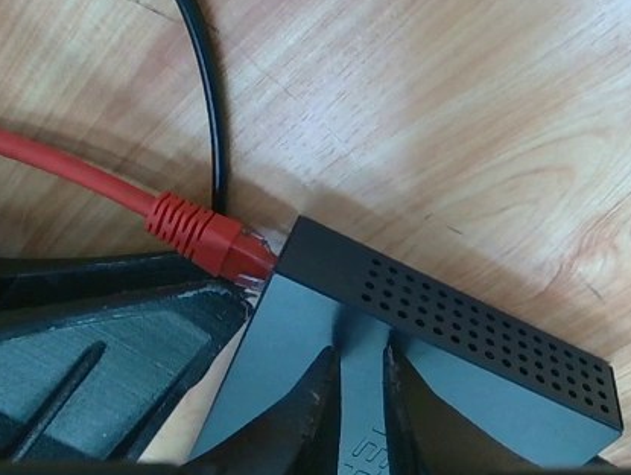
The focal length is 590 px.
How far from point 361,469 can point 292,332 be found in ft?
0.18

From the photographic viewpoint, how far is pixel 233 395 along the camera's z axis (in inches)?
6.48

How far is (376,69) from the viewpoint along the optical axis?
0.433 feet

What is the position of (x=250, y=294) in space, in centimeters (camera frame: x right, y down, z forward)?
(-1.7, 1.5, 15.7)

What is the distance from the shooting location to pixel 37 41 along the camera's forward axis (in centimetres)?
15.0

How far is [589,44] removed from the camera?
118mm

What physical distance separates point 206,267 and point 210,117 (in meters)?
0.04

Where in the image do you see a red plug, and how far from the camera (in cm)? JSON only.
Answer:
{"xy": [210, 239], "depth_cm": 15.3}

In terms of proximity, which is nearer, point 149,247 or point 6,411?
point 6,411

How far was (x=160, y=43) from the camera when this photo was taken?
0.14 meters

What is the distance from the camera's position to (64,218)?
18.1 cm

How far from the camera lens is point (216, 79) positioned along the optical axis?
0.14m

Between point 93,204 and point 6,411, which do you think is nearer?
point 6,411

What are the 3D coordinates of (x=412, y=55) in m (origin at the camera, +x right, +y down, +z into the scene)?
(0.021, -0.039, 0.128)

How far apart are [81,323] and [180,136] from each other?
2.04 inches

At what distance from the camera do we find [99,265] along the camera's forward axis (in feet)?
0.55

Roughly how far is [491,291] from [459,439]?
0.261 feet
